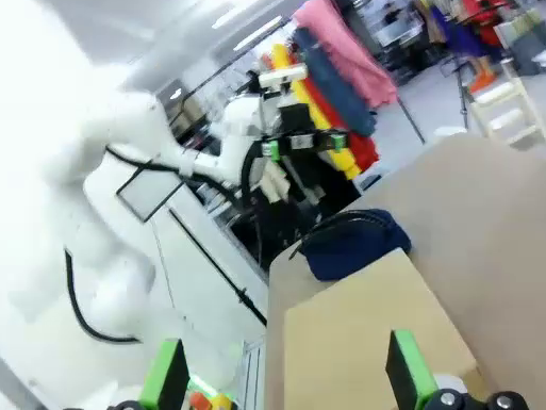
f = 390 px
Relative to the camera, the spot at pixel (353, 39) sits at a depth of 73 inches.
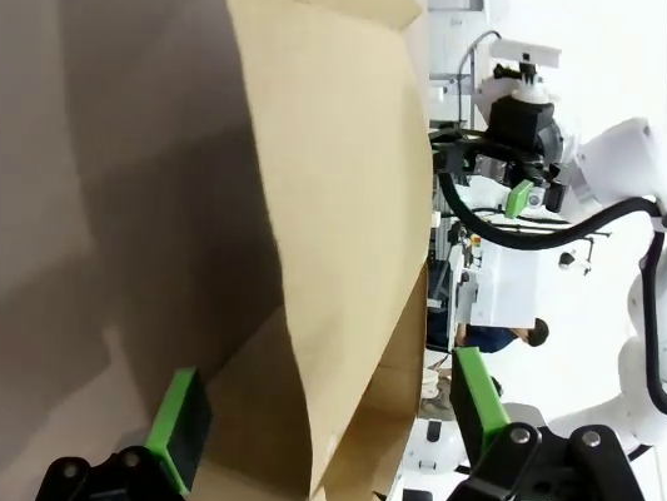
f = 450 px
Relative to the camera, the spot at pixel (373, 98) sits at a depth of 8 inches.
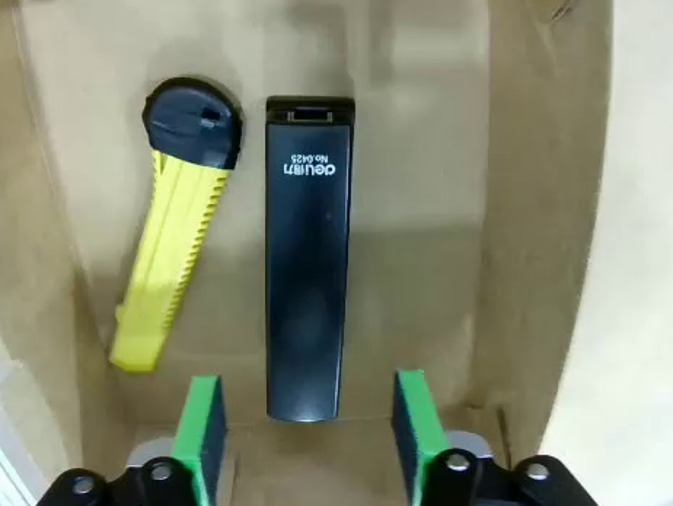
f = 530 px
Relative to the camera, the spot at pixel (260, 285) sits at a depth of 9 inches.
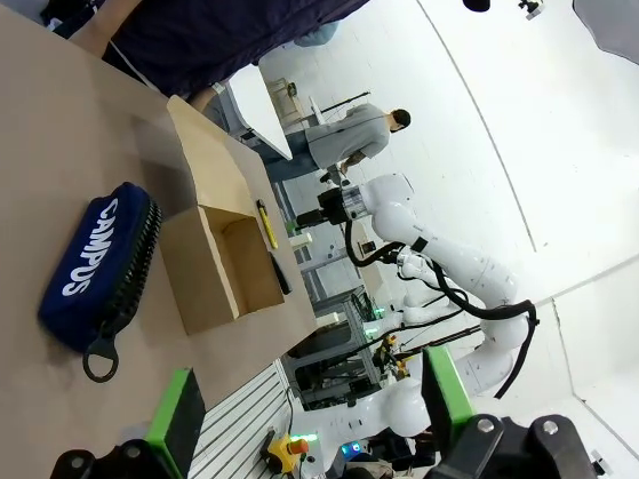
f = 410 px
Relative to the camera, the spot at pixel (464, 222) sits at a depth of 158 inches.
